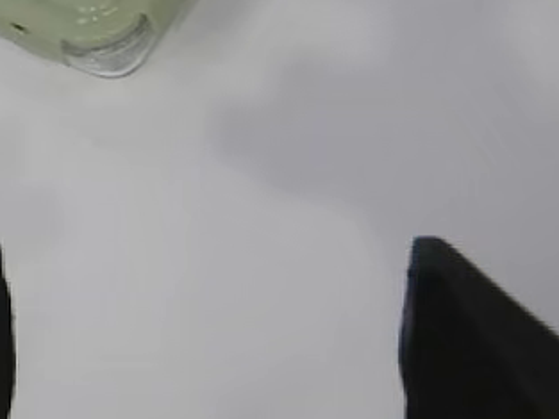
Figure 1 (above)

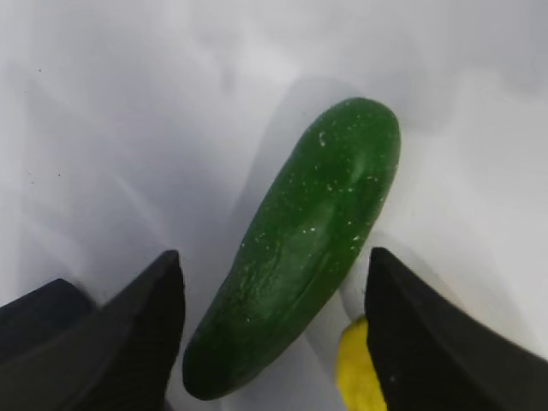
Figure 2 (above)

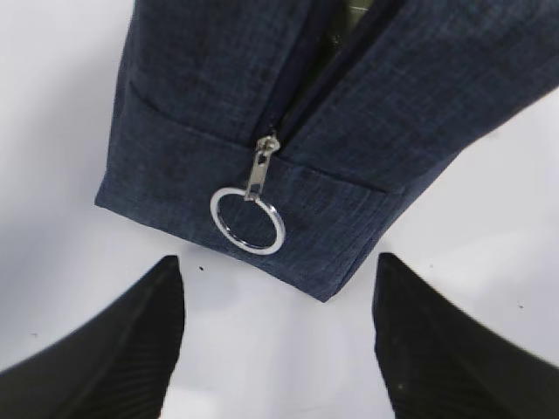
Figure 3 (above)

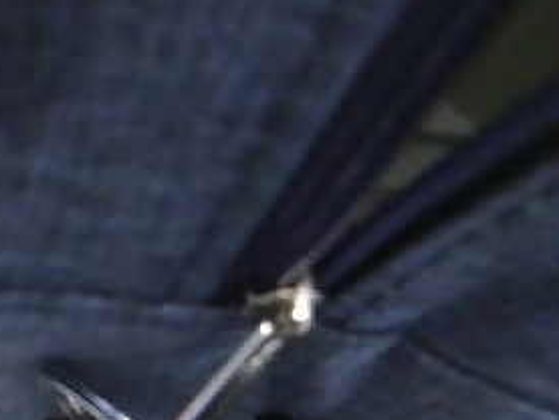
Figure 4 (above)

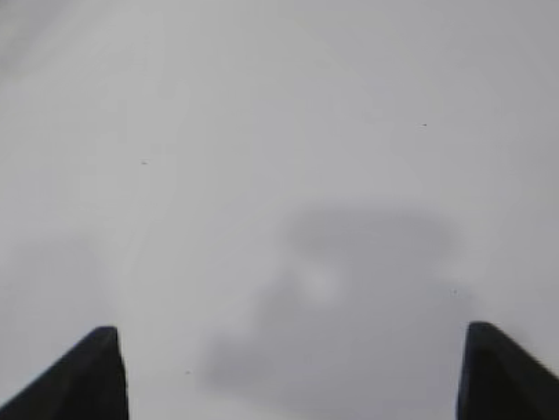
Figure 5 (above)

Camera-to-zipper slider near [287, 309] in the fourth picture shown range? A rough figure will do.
4 inches.

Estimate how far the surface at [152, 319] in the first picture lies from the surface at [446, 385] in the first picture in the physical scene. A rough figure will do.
12 inches.

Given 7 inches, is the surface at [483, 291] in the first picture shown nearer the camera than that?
Yes.

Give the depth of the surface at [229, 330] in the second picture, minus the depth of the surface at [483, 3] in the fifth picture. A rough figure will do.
-16 inches.

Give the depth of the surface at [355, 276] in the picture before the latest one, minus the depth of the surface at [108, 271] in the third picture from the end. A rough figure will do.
-4 inches.

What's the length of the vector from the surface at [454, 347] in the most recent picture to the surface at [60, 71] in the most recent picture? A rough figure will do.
13 inches.

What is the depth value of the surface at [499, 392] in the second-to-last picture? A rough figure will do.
4 inches.

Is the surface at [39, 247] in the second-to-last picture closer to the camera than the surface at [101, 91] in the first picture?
Yes.

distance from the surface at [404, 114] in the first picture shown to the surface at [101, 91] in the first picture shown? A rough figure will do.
6 inches.

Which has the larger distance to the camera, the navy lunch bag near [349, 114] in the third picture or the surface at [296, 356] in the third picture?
The surface at [296, 356] in the third picture.

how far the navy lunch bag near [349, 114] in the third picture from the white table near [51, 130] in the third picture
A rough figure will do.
7 inches.

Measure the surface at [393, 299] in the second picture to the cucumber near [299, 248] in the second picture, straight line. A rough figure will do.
2 inches.

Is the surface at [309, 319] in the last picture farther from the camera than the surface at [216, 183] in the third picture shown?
Yes.

